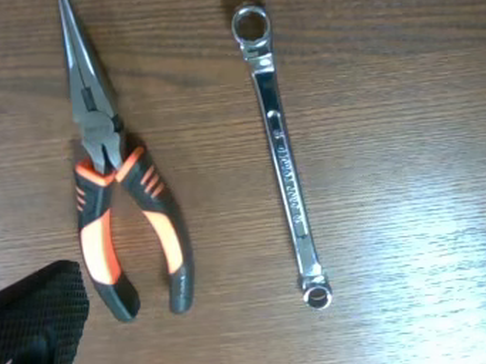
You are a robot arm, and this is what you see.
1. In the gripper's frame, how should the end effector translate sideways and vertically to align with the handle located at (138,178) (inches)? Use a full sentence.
The in-plane displacement from the gripper axis to the handle located at (138,178) amounts to 3.2 in to the left and 1.9 in down.
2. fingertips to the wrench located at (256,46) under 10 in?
Yes
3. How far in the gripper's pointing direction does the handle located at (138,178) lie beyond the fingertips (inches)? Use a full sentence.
The along-axis distance from the fingertips to the handle located at (138,178) works out to 4.6 in.
